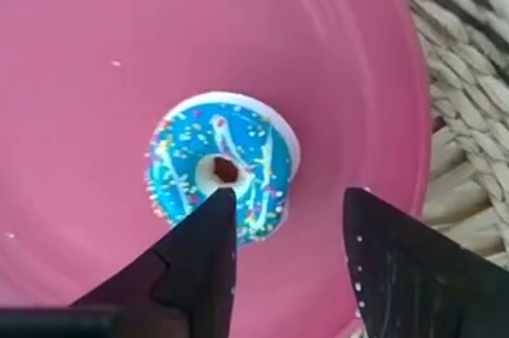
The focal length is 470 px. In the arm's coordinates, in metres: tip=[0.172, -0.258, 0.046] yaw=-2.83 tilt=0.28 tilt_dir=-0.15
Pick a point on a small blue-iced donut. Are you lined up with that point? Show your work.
Small blue-iced donut: at (219, 166)
Going straight down, the gripper lands at: (305, 173)
Error right in the picture ≈ -0.027 m
Error up in the picture ≈ 0.001 m
Picture right, in the arm's axes = (cos(yaw), sin(yaw)) = (cos(-2.83), sin(-2.83)) = (-0.952, -0.307)
Picture up, in the arm's axes = (-sin(yaw), cos(yaw)) = (0.307, -0.952)
Move = error right · picture right + error up · picture up = -0.027 · (-0.952, -0.307) + 0.001 · (0.307, -0.952) = (0.026, 0.007) m
Target = tip + move = (0.172, -0.258) + (0.026, 0.007) = (0.198, -0.251) m
Length of the move = √(0.026² + 0.007²) = 0.027 m
Lined up (within 0.02 m)? 0.027 ≥ 0.02, so no
